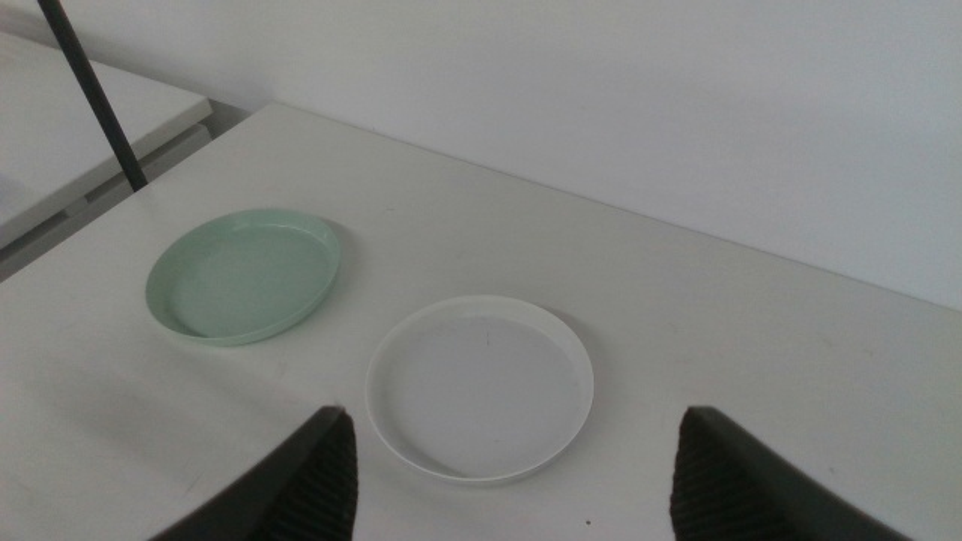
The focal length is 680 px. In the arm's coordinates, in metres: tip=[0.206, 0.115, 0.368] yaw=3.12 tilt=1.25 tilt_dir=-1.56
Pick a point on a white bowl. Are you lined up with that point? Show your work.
White bowl: pixel (481, 385)
Where the gripper would land if lowered vertically: below the image
Offset right in the image: about -0.036 m
Offset up in the image: about 0.307 m
Image right, in the arm's axes = (cos(yaw), sin(yaw)) = (cos(3.12), sin(3.12)) = (-1.000, 0.022)
Image up, in the arm's axes = (-sin(yaw), cos(yaw)) = (-0.022, -1.000)
Move = offset right * image right + offset up * image up = -0.036 * (-1.000, 0.022) + 0.307 * (-0.022, -1.000) = (0.029, -0.308) m
New position = tip + move = (0.206, 0.115) + (0.029, -0.308) = (0.235, -0.193) m
Length of the move = sqrt(0.029^2 + (-0.308)^2) = 0.309 m
Lined up (within 0.02 m)? 0.309 >= 0.02, so no
